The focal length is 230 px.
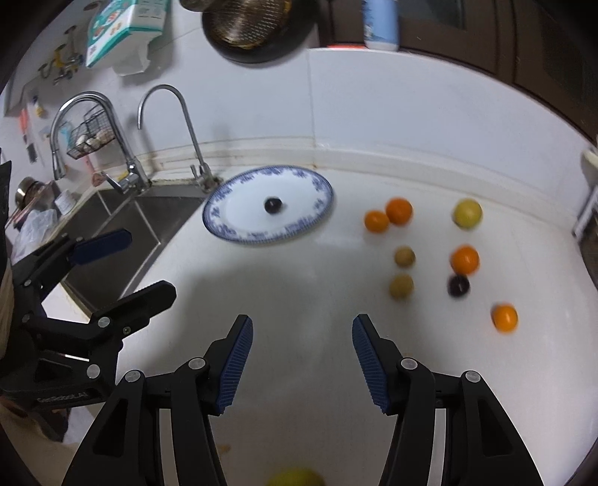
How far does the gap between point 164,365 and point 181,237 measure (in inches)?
8.35

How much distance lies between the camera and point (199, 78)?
35.0cm

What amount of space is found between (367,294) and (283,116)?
36.7cm

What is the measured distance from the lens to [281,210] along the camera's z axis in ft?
1.167

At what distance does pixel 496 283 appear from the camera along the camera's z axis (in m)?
0.234

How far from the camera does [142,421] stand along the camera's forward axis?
4.4 cm

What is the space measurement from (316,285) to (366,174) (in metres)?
0.273

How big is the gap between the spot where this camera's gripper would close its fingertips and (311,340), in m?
0.103

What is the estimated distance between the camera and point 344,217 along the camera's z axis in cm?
34.0

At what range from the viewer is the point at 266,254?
0.990 feet

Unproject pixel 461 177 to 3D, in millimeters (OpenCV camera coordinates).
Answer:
(310, -154, 352)

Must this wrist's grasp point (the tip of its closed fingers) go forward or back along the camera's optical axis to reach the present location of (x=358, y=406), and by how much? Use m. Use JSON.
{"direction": "forward", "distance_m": 0.043}

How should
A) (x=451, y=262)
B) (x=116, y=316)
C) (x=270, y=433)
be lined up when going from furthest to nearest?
(x=451, y=262)
(x=270, y=433)
(x=116, y=316)

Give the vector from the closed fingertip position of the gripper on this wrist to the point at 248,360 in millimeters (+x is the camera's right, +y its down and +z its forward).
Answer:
(-55, 68, 81)

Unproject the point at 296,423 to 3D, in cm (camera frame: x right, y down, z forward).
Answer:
(-0.6, 14.8, 16.7)

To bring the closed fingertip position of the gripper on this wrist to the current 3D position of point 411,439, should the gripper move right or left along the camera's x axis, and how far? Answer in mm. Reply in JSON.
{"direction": "right", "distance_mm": 27}

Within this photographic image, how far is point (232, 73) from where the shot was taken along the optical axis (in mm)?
337

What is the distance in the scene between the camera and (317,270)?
27.7cm

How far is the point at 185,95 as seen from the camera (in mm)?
388

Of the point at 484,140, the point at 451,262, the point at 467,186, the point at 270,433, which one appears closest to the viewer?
the point at 270,433

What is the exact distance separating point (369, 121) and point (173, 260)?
1.337ft

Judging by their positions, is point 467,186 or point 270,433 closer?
point 270,433

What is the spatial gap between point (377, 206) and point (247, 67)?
363 millimetres

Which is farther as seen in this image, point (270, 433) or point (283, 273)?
point (283, 273)

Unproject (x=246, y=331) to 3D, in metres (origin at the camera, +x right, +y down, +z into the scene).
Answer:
(-0.027, 0.036, 0.105)

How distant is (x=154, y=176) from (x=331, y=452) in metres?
0.740

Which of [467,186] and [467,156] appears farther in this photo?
[467,186]
